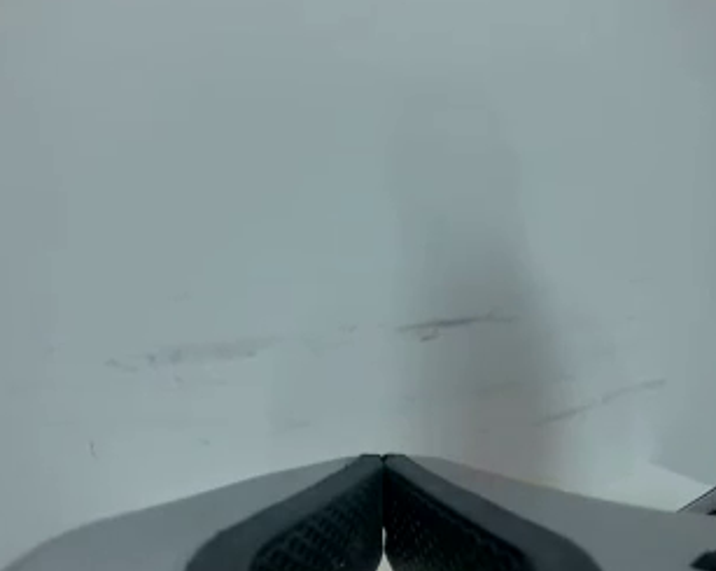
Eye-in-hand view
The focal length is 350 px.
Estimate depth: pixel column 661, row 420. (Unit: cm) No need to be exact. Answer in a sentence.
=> The z-distance from the camera to pixel column 661, row 420 is 46 centimeters.
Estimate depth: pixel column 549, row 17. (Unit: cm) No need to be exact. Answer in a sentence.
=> The z-distance from the camera to pixel column 549, row 17 is 53 centimeters.
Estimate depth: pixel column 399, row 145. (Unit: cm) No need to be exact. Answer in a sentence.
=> The z-distance from the camera to pixel column 399, row 145 is 47 centimeters.
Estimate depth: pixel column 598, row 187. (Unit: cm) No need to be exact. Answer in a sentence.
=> The z-distance from the camera to pixel column 598, row 187 is 50 centimeters.
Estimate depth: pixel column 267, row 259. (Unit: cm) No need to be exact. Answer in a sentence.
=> The z-distance from the camera to pixel column 267, row 259 is 43 centimeters.
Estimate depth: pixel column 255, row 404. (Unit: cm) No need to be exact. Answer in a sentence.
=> The z-distance from the camera to pixel column 255, row 404 is 41 centimeters.
